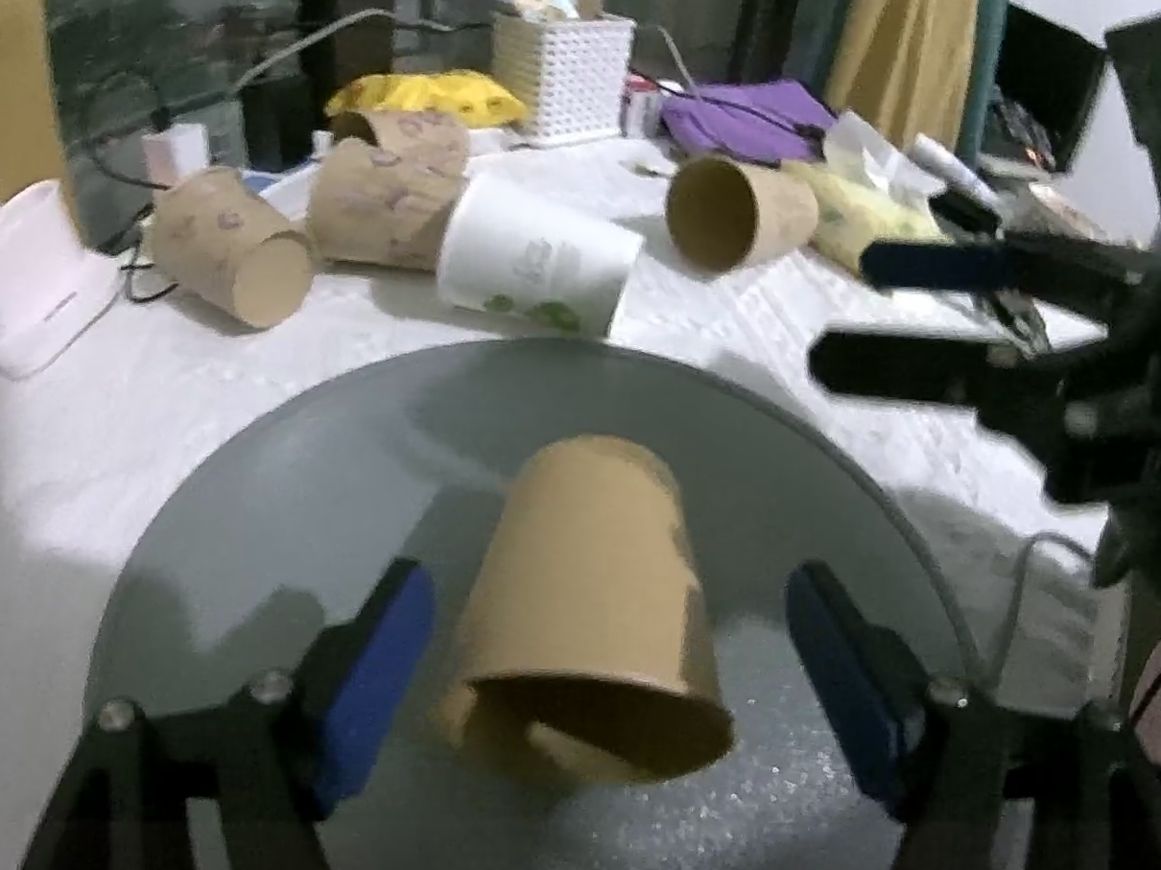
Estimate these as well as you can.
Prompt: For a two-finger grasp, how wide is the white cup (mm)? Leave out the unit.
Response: 55

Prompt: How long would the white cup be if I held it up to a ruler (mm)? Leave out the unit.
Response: 82

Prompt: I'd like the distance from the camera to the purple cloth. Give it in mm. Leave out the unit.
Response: 513

